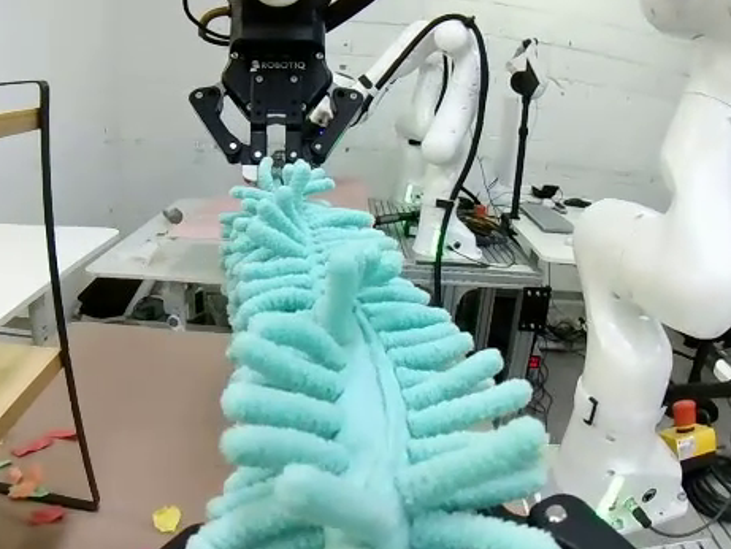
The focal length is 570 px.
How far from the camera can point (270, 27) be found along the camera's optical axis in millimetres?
359

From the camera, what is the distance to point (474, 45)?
4.886 feet

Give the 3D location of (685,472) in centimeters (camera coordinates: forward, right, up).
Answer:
(71.8, 47.6, -28.3)

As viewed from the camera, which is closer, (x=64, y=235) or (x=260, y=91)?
(x=260, y=91)

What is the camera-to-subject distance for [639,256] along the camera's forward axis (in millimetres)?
556

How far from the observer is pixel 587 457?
2.073 feet

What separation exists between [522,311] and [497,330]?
0.20m

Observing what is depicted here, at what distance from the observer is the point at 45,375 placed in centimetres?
35.6

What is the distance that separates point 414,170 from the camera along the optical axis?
2361 mm

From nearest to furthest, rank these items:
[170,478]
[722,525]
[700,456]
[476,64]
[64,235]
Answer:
1. [170,478]
2. [722,525]
3. [700,456]
4. [64,235]
5. [476,64]

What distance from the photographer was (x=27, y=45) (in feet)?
6.32

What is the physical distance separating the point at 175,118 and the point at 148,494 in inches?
114.06

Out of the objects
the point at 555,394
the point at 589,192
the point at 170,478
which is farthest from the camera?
the point at 589,192

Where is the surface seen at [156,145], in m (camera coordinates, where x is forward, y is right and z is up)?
(3.048, -1.180, 0.746)

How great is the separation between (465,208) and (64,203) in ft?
6.01

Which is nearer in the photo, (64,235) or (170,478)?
(170,478)

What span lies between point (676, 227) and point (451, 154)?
3.608 feet

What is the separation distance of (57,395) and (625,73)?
338.5 centimetres

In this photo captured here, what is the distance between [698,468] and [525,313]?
1021 millimetres

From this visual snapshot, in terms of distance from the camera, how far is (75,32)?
232.7cm

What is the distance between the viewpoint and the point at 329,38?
115.59 inches

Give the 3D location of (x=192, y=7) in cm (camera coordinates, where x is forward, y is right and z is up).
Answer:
(281.3, -92.8, 147.8)

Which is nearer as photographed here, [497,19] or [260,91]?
[260,91]
